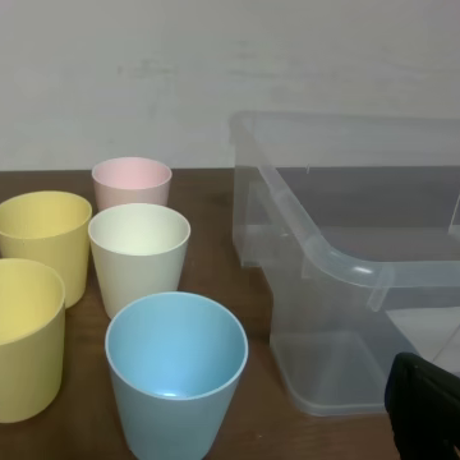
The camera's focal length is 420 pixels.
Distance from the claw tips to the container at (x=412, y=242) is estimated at 449 mm.
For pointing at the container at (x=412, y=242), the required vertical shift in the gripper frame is down.
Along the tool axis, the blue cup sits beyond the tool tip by 139 mm.
